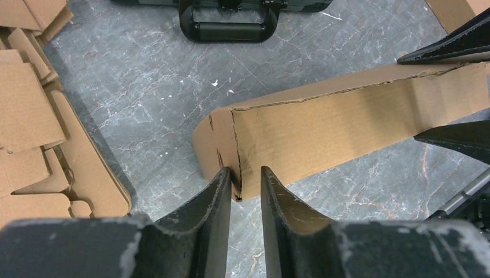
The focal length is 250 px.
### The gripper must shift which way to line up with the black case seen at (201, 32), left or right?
left

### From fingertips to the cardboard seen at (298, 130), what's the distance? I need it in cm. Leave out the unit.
5

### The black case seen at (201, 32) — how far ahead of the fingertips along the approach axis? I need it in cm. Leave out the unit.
25

